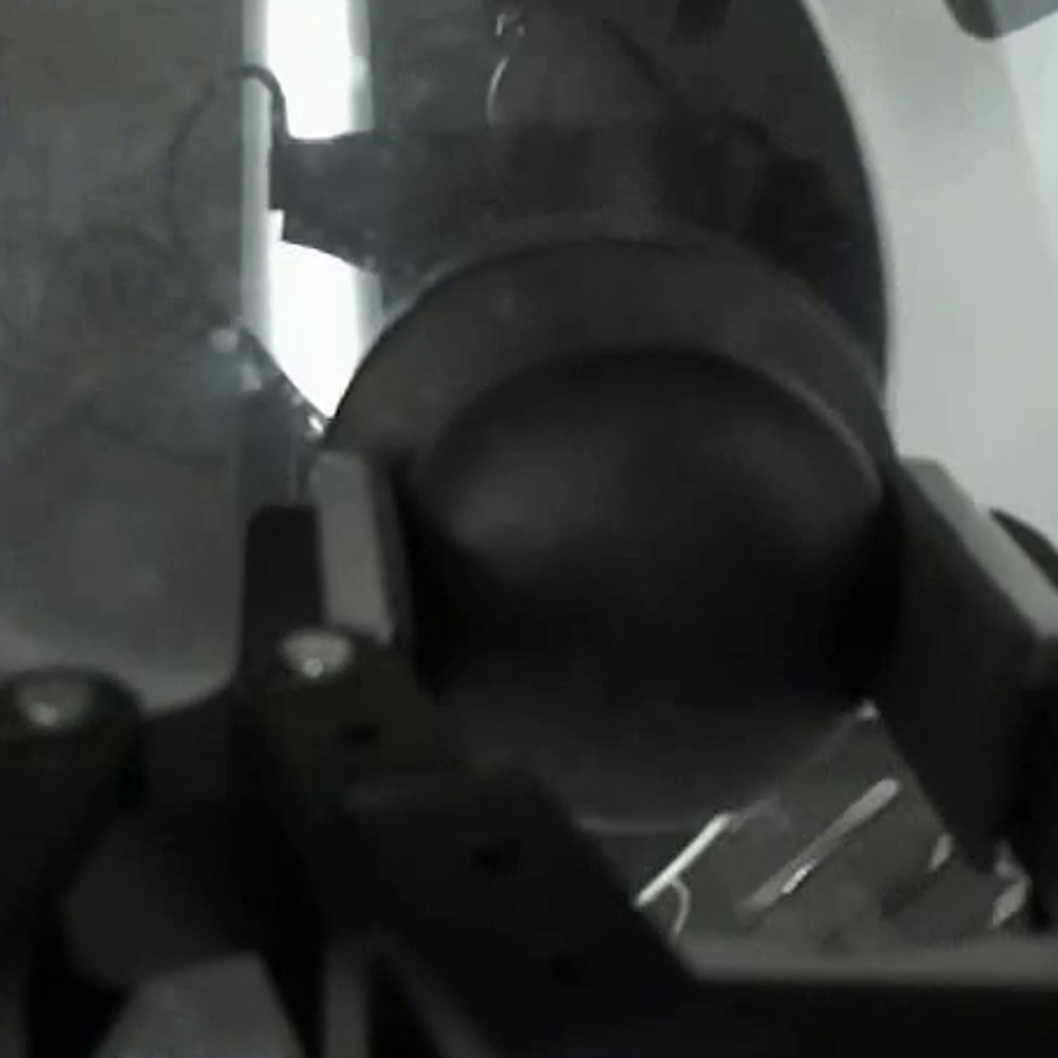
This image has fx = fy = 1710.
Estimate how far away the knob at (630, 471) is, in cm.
16.1
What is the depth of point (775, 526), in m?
0.151
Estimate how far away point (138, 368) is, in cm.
21.9
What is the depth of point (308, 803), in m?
0.109
